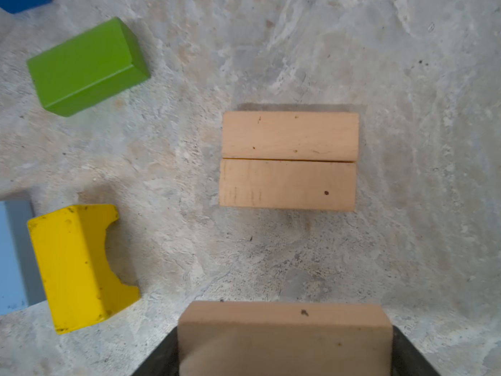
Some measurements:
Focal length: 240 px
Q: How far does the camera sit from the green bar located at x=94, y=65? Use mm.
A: about 140 millimeters
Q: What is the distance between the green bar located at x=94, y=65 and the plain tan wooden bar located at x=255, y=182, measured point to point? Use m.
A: about 0.113 meters
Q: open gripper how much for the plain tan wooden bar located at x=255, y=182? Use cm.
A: about 2.4 centimeters
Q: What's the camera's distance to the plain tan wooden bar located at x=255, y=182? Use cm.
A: about 13.4 centimeters
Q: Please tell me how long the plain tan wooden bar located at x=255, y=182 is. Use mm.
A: about 74 millimeters
